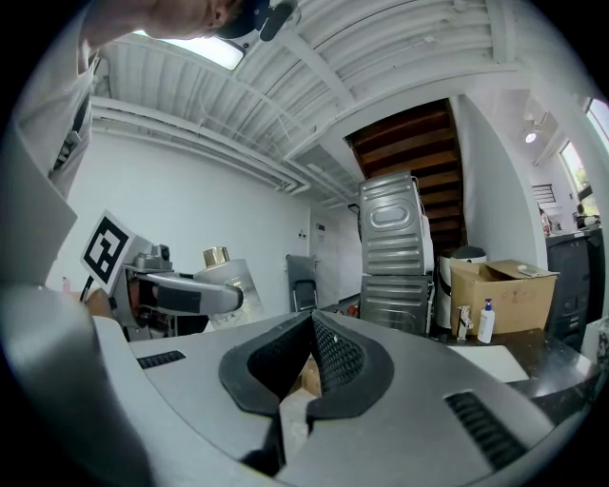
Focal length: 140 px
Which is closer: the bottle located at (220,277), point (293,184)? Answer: The bottle located at (220,277) sits closer.
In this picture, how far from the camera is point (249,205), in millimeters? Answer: 1945 millimeters or so.
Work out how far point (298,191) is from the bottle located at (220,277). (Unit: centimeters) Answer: approx 245.1 centimeters
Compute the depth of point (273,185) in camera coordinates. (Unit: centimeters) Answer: About 219.3 centimeters.
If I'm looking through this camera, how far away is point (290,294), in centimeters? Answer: Point (290,294) sits about 198.7 centimeters away.
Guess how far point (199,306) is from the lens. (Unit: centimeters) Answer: Maybe 10.6 centimeters.
